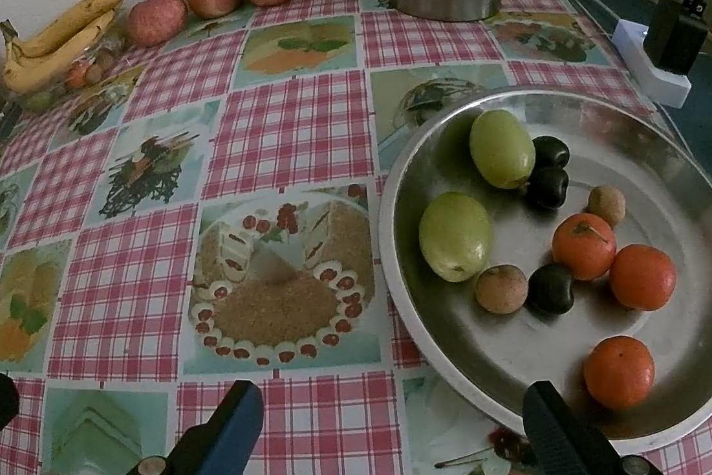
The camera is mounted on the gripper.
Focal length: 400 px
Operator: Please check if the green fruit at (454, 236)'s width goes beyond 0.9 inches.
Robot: yes
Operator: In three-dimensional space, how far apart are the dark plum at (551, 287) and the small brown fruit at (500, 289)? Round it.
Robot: about 1 inch
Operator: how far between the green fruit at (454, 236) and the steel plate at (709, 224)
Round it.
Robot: about 7 inches
